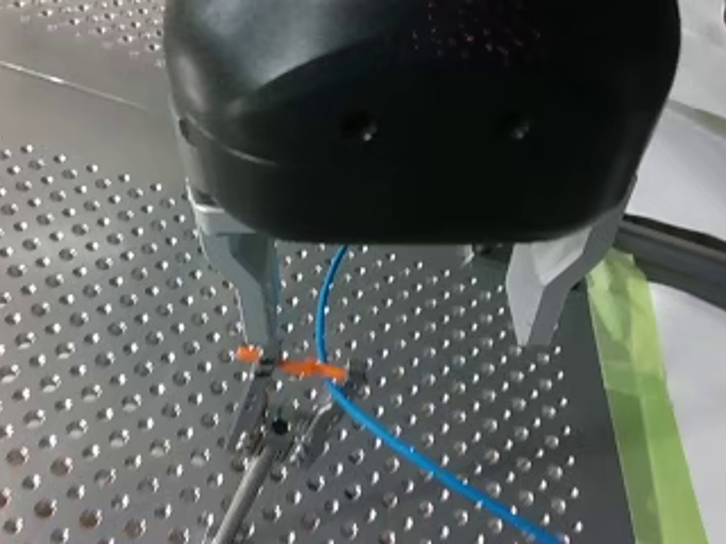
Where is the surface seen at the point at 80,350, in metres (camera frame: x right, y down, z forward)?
(-0.147, 0.041, 0.354)

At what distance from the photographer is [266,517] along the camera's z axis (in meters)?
0.34

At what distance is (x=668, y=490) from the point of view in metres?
0.42

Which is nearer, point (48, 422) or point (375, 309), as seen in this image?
point (48, 422)

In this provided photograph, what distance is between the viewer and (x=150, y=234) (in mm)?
414

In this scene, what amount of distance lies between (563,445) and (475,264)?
139mm

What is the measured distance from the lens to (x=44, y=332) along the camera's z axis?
354 millimetres

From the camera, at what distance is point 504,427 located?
0.41m

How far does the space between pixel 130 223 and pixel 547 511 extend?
0.29 metres

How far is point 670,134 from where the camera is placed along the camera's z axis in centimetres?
69.8

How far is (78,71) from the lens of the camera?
48.3 centimetres

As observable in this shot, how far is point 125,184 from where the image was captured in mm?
433

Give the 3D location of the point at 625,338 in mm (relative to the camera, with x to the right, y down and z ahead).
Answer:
(183, 47, 488)

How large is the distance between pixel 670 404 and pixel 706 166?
0.32 m

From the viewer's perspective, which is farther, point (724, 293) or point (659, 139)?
point (659, 139)

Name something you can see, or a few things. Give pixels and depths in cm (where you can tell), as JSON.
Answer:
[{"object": "perforated table", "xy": [28, 282], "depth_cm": 36.9}, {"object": "blue cable", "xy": [323, 313]}, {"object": "clip", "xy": [277, 420]}]

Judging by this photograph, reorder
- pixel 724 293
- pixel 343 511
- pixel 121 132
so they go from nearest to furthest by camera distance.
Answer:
pixel 343 511 < pixel 121 132 < pixel 724 293

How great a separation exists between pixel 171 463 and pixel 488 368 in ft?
0.67
